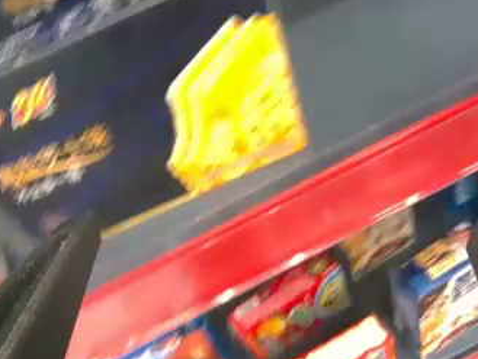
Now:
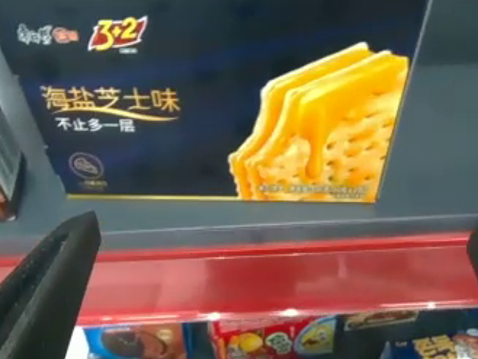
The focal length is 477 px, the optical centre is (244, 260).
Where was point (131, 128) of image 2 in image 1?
[77, 177]
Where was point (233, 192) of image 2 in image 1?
[186, 192]
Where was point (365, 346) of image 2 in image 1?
[377, 285]
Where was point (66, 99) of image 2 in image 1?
[14, 177]
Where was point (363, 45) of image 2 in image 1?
[232, 20]
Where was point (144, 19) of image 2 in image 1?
[50, 77]
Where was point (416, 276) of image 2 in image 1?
[369, 191]
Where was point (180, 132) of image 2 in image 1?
[119, 160]
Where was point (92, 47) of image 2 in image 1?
[16, 123]
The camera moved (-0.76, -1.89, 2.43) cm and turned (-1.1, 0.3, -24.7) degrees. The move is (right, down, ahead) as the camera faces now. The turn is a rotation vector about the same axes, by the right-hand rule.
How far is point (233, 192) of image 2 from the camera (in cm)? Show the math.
Match in image 1: (186, 192)
Lens distortion: small
Without the rotation = (186, 192) rotated by (1.1, -0.3, 24.7) degrees = (219, 164)
Parallax in y = 164 - 192 = -28 px
Pixels from centre = 164 - 260 = -96 px
Depth = (focal length * move down - pixels from centre * move ahead) / parallax = (477 * (-1.89) - (-96) * 2.43) / (-28) = (-901.53 - (-233.28)) / (-28) = -668.25 / (-28) = 23.9 cm
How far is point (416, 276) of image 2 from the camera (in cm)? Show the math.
Match in image 1: (369, 191)
Lens distortion: small
Without the rotation = (369, 191) rotated by (1.1, -0.3, 24.7) degrees = (386, 240)
Parallax in y = 240 - 276 = -36 px
Pixels from centre = 240 - 260 = -20 px
Depth = (focal length * move down - pixels from centre * move ahead) / parallax = (477 * (-1.89) - (-20) * 2.43) / (-36) = (-901.53 - (-48.6)) / (-36) = -852.93 / (-36) = 23.7 cm
